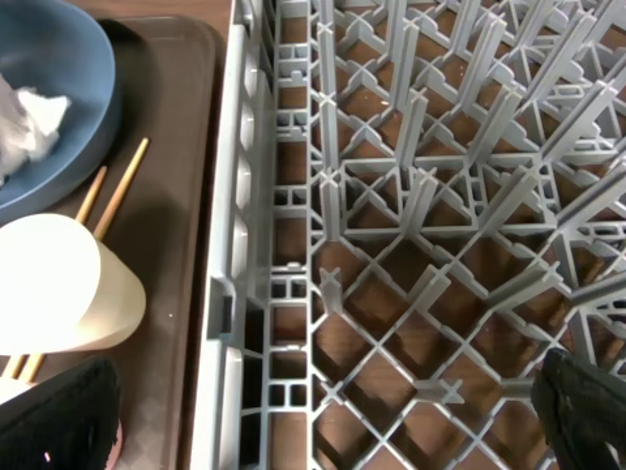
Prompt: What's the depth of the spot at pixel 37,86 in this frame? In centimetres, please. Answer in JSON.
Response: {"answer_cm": 36.6}

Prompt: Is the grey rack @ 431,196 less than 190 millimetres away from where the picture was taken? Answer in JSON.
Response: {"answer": false}

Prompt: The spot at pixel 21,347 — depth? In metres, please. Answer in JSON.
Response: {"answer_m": 0.212}

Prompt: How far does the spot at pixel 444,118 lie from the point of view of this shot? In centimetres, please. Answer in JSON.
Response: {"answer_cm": 32.4}

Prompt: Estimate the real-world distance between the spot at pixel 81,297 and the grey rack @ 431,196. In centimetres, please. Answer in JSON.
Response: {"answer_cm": 19.3}

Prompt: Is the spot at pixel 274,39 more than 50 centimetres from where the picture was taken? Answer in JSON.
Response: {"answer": false}

